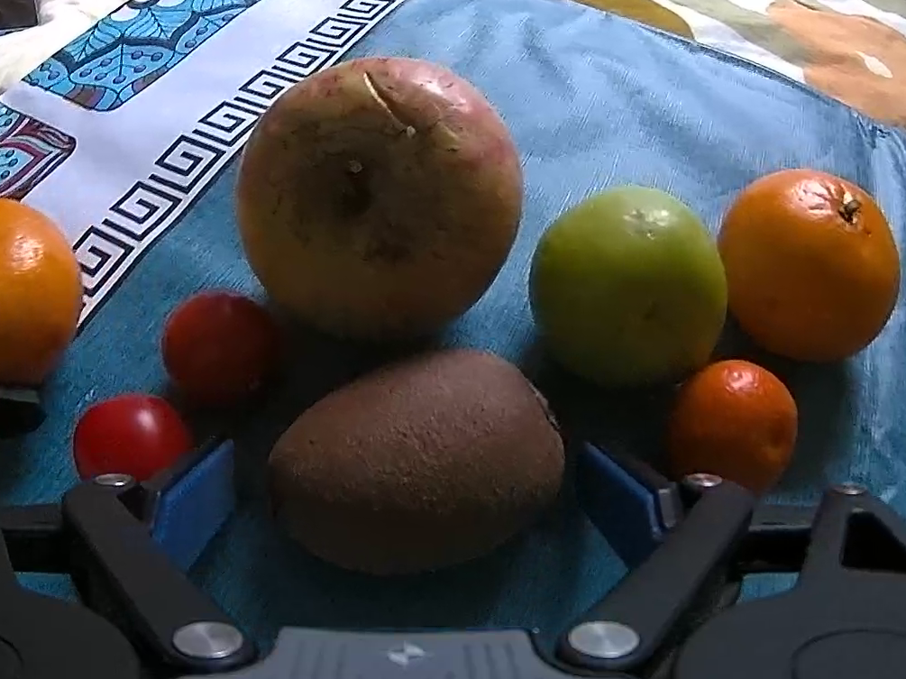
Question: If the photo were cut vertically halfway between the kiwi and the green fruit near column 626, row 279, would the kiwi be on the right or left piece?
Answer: Left

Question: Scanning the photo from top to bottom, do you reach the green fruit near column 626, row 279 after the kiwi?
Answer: No

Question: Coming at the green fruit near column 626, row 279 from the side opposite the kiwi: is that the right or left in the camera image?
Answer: Right

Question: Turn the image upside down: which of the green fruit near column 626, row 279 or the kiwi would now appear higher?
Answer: The kiwi

